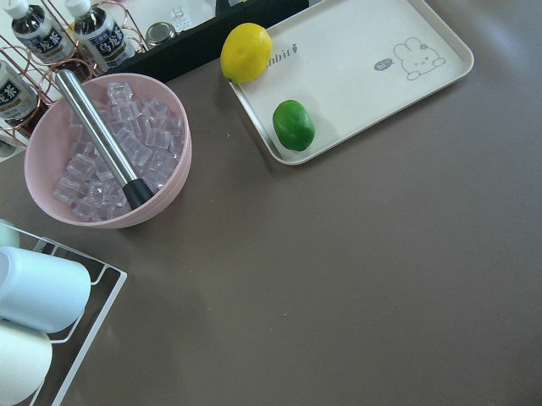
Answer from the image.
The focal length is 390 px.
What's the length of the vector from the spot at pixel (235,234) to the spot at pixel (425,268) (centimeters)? 22.9 cm
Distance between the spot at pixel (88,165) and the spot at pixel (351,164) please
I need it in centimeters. 33.7 cm
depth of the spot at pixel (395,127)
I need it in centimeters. 52.2 cm
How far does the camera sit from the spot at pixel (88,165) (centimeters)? 50.3 cm
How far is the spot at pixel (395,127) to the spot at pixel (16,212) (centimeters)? 53.1 cm
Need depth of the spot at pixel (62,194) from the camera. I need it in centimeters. 48.6 cm
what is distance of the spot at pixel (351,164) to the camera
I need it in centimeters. 51.1 cm
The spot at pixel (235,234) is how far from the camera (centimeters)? 49.7 cm
